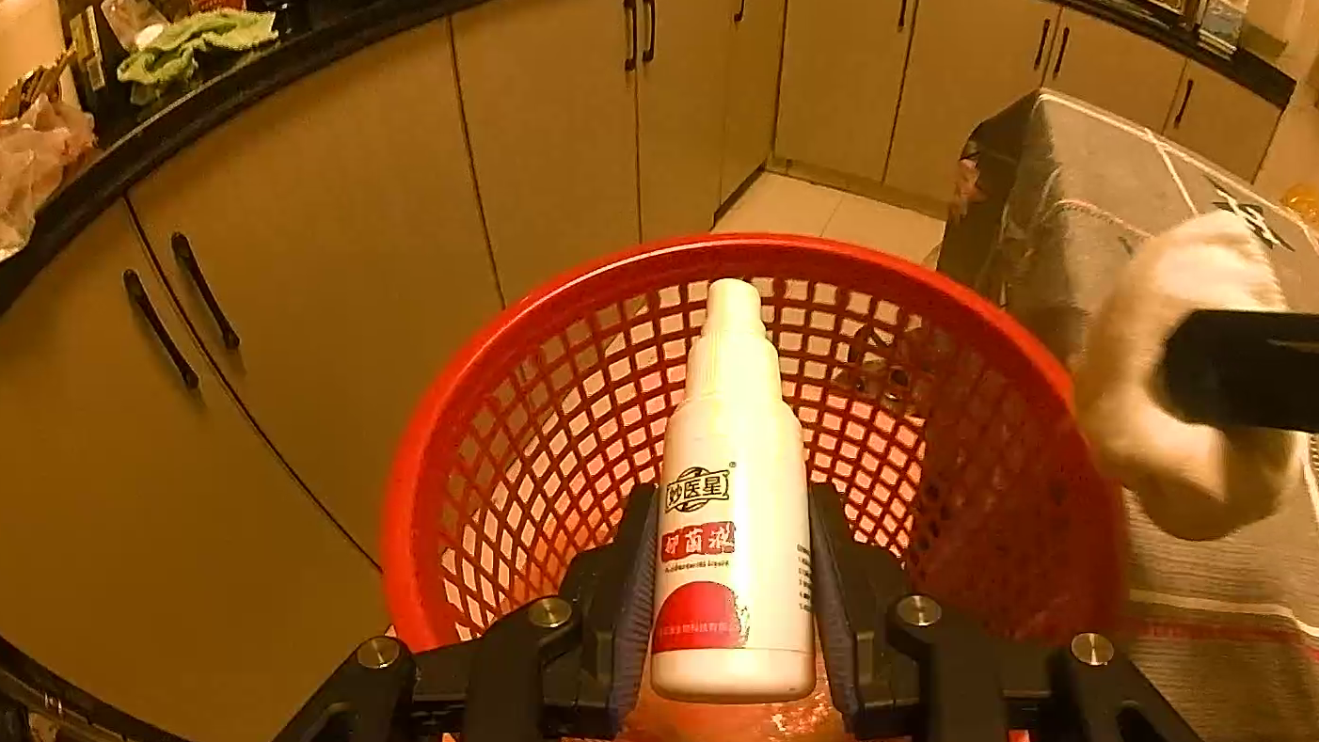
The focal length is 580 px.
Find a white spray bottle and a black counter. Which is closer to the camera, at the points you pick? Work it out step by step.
White spray bottle: at (733, 496), depth ≈ 10.1 cm
Black counter: at (381, 7), depth ≈ 40.1 cm
Depths: 10.1 < 40.1
Closer to the camera: white spray bottle
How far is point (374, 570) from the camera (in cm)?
64.3
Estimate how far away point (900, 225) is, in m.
1.575
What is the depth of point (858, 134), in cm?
154.5
